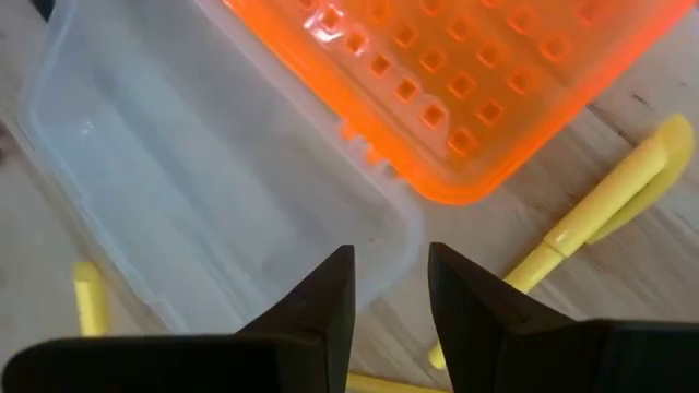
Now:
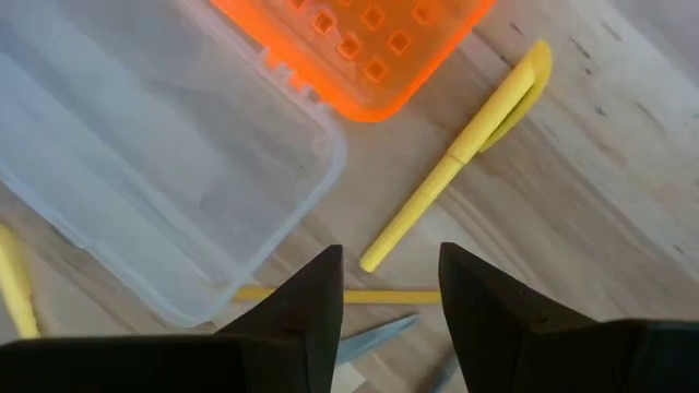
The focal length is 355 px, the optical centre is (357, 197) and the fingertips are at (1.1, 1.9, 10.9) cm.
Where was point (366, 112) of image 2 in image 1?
[450, 190]
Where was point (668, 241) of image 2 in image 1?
out of view
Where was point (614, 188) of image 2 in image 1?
out of view
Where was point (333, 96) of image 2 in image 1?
[412, 172]
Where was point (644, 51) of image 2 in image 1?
out of view
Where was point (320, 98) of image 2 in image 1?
[397, 175]
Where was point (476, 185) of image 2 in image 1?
[578, 280]
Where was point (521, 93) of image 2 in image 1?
[647, 177]
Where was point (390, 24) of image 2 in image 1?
[480, 93]
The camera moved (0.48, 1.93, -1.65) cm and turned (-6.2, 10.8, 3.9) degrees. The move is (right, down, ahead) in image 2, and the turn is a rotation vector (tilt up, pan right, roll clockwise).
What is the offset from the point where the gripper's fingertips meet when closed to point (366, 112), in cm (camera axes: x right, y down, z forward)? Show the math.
Same point in image 1: (450, 190)
Lens distortion: small
Corrected for the turn = (450, 190) rotated by (6.2, -10.8, -3.9) degrees = (380, 148)
Parallax in y = 148 - 112 = 36 px
Pixels from centre = 148 - 197 = -49 px
Depth = (focal length * move down - pixels from centre * move ahead) / parallax = (355 * 1.93 - (-49) * (-1.65)) / 36 = (685.15 - 80.85) / 36 = 604.3 / 36 = 16.8 cm
Right of the camera = (x - centre x) * depth / focal length = (366 - 357) * 16.8 / 355 = 0.4 cm
Down from the camera = (y - centre y) * depth / focal length = (112 - 197) * 16.8 / 355 = -4.0 cm
Offset = (right, down, depth) - fingertips = (0.4, -4.0, 16.8) - (1.1, 1.9, 10.9) = (-0.7, -5.9, 5.9) cm
Would closing now pinch that exact spot? no
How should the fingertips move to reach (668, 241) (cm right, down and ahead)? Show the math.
Same point in image 1: out of view, so can't triangulate
Estimated depth ≈ 17.1 cm
Right of the camera ≈ 15.2 cm
Down from the camera ≈ 2.2 cm
Offset = (right, down, depth) - fingertips = (15.2, 2.2, 17.1) - (1.1, 1.9, 10.9) = (14.1, 0.3, 6.2) cm
Would closing now pinch that exact spot? no
